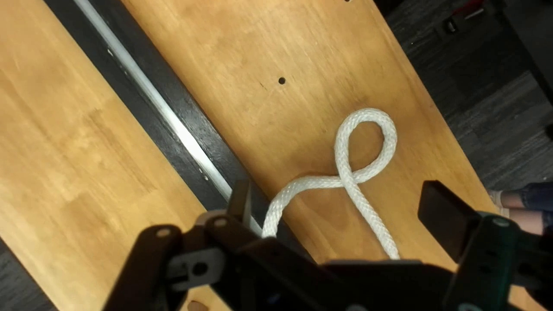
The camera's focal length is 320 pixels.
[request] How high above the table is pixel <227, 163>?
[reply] It's 5.5 centimetres up.
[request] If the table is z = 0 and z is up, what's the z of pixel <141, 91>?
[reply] It's 5.5 centimetres up.
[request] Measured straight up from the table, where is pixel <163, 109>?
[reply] Its height is 5.5 centimetres.
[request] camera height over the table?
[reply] It's 42.6 centimetres up.
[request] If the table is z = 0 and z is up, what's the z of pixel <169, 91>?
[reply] Its height is 5.5 centimetres.
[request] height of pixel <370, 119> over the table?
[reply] Its height is 1.7 centimetres.
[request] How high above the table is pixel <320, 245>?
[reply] It's 0.0 centimetres up.
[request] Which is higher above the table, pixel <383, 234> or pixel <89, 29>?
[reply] It's pixel <89, 29>.
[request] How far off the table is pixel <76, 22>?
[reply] It's 5.7 centimetres up.
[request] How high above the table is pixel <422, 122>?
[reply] It's 0.0 centimetres up.
